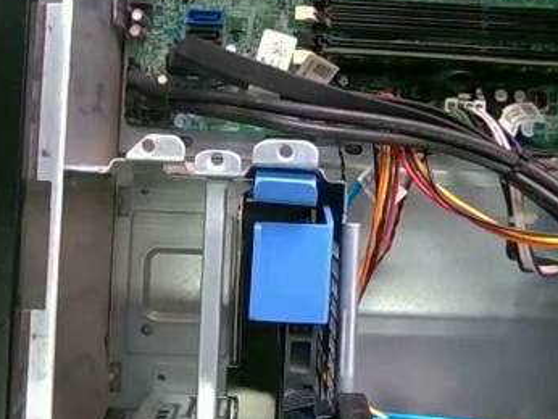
[request] dist the surface at <499, 79> to the surface at <154, 355>, in cm? A rough figure will do.
[reply] 21
[request] Range to the surface at <154, 355>, in cm? A rough figure will do.
[reply] 32
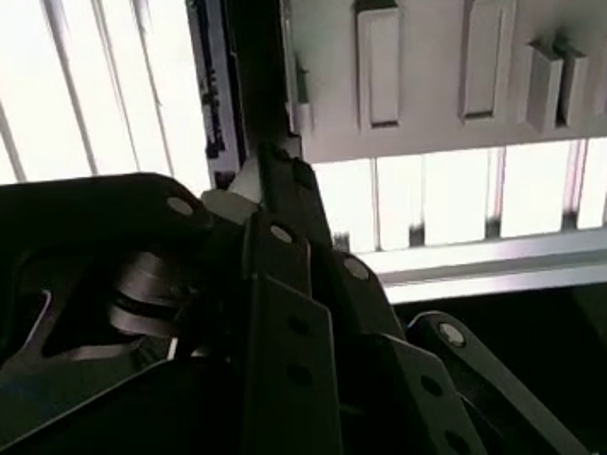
[request] dist the surface at <265, 333> to the surface at <118, 196>, in cm? A rough figure will do.
[reply] 4
[request] Range to the surface at <464, 40>, in cm? A rough figure will do.
[reply] 30
